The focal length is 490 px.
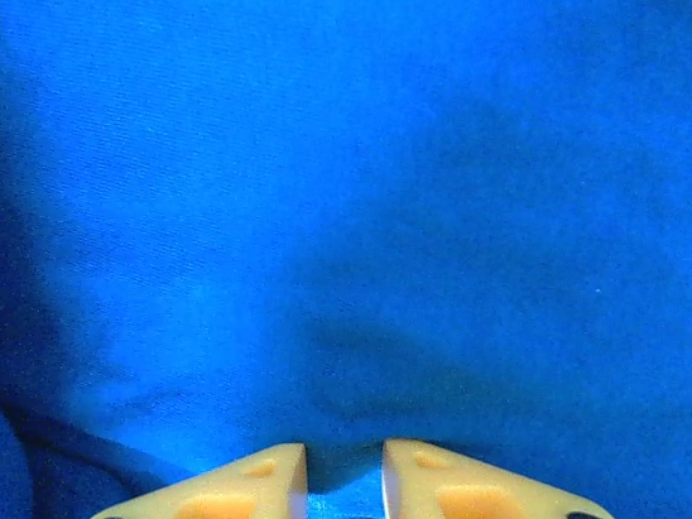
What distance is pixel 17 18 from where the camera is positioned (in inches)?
2.80

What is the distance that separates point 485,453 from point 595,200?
4.8cm

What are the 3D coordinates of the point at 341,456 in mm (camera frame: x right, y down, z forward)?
(-1, 37, 91)

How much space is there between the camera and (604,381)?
7.9 cm

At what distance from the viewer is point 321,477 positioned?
9.4cm

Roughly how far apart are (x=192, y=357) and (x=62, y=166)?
39 millimetres

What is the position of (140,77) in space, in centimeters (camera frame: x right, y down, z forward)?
(-3.0, -2.7, 7.3)

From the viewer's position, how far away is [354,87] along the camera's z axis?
7.0 cm

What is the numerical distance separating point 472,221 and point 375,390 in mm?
34

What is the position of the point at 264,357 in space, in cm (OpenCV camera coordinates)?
(-1.5, 1.8, 8.7)

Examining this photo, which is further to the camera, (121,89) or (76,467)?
(76,467)

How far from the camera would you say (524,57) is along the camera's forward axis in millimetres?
66

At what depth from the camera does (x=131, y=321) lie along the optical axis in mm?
88

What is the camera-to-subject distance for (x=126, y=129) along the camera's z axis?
0.076 meters

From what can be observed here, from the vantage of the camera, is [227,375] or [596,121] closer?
[596,121]

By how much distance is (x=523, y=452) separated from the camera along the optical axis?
87 millimetres

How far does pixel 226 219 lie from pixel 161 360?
3.1 cm

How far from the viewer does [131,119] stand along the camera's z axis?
75 mm

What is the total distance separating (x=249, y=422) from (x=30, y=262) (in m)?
0.049
